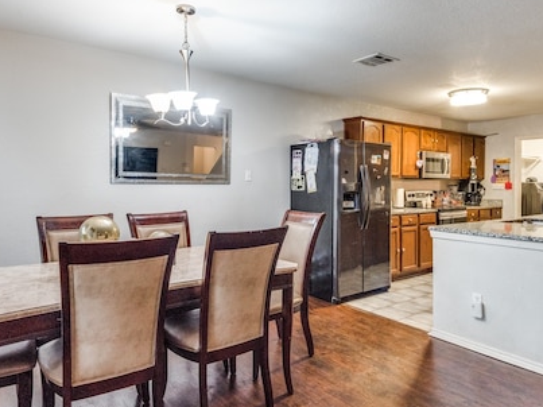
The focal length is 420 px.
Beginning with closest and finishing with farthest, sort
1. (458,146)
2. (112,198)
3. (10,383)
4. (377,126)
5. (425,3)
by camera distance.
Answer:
1. (10,383)
2. (425,3)
3. (112,198)
4. (377,126)
5. (458,146)

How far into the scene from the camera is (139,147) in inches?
145

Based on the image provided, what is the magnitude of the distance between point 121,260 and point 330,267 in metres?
2.98

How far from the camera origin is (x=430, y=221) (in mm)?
5631

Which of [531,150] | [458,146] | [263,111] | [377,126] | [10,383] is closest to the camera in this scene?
[10,383]

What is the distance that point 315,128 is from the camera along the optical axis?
5023 mm

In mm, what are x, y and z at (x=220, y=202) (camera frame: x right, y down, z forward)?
(-508, -13, 4221)

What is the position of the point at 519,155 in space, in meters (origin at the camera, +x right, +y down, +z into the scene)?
(3.90, -0.76, 6.39)

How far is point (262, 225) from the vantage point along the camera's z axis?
4556mm

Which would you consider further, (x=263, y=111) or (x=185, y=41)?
(x=263, y=111)

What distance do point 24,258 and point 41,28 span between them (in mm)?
1700

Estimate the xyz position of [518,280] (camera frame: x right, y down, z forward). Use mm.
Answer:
(1673, 521, 2792)

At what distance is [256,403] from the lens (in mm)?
2371

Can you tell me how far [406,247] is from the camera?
5.32 meters

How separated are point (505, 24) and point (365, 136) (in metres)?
2.48

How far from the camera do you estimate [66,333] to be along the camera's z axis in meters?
1.65

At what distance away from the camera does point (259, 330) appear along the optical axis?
2247 millimetres

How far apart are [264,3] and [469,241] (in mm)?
2217

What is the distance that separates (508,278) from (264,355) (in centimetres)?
180

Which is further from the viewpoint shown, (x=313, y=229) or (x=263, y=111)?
(x=263, y=111)

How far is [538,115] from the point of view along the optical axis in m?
6.06

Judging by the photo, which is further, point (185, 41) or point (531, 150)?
point (531, 150)

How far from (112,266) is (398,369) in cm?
198
